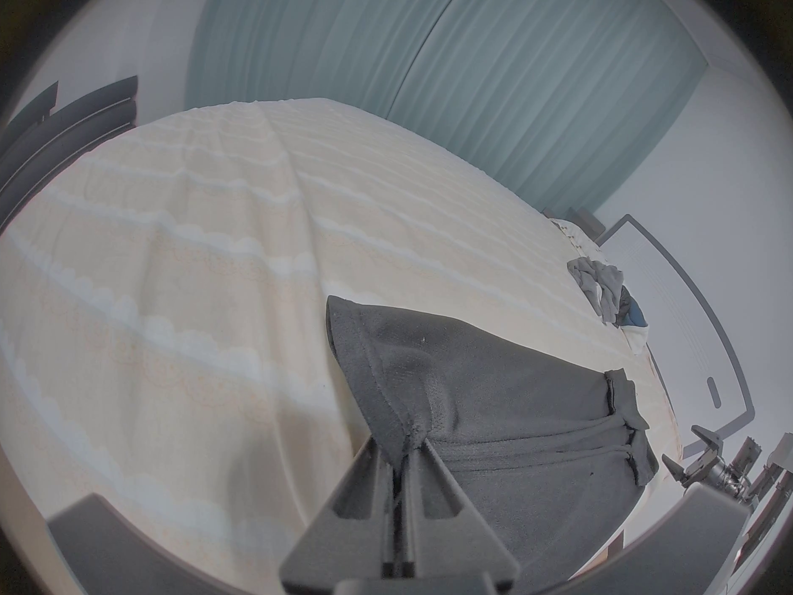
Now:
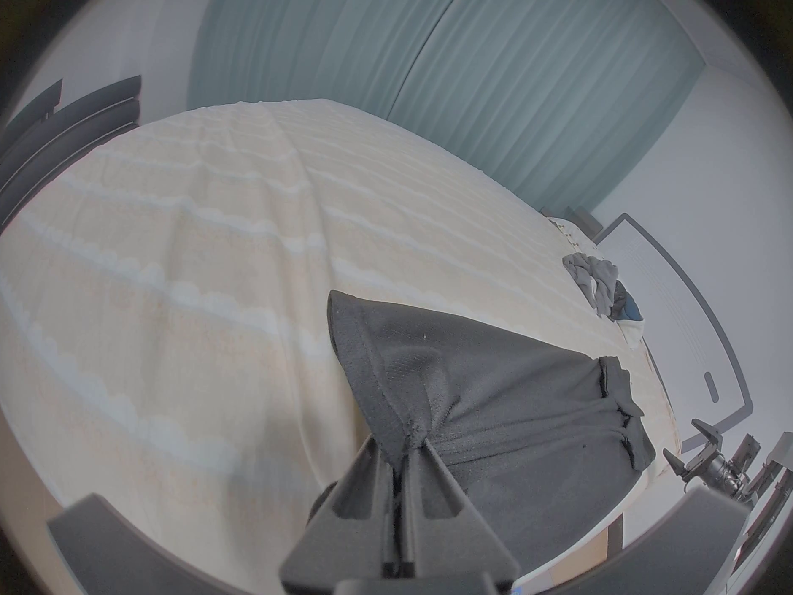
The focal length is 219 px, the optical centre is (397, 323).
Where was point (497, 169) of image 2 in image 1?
[498, 170]
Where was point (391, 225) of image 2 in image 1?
[390, 237]
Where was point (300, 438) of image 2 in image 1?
[291, 499]
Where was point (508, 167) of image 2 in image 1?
[509, 167]
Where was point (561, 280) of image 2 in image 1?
[567, 287]
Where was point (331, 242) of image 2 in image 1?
[323, 261]
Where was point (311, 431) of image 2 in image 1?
[302, 491]
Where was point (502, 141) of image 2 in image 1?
[504, 141]
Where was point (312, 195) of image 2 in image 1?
[302, 205]
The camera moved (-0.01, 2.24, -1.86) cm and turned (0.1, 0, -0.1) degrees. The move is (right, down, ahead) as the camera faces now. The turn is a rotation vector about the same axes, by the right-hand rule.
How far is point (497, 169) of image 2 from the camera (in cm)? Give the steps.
In image 1: (498, 170)
Lens distortion: too large to triangulate
Depth by eye: about 121.2 cm
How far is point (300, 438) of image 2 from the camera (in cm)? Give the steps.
In image 1: (291, 499)
Lens distortion: too large to triangulate
Depth by eye: about 9.3 cm
